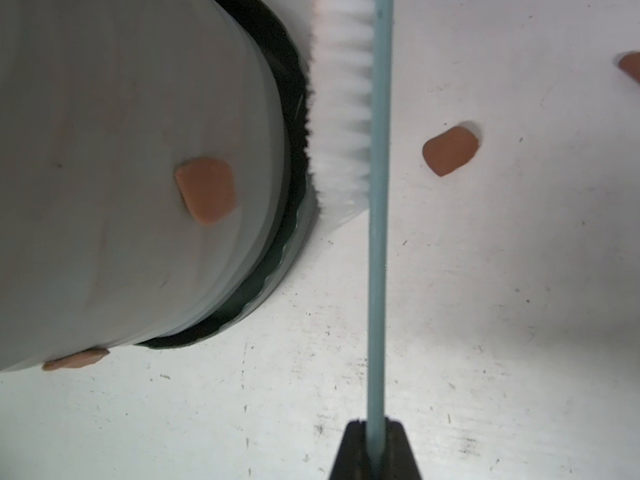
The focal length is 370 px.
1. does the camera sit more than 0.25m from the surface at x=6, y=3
No
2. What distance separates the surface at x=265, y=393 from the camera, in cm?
The surface at x=265, y=393 sits about 22.5cm away.
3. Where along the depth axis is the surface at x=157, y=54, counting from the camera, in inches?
Roughly 5.5in from the viewpoint.
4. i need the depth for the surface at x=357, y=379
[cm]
About 19.9cm from the camera.
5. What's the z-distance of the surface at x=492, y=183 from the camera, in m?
The depth is 0.172m.
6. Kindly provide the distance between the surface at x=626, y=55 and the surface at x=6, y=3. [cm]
I'd say 22.1cm.
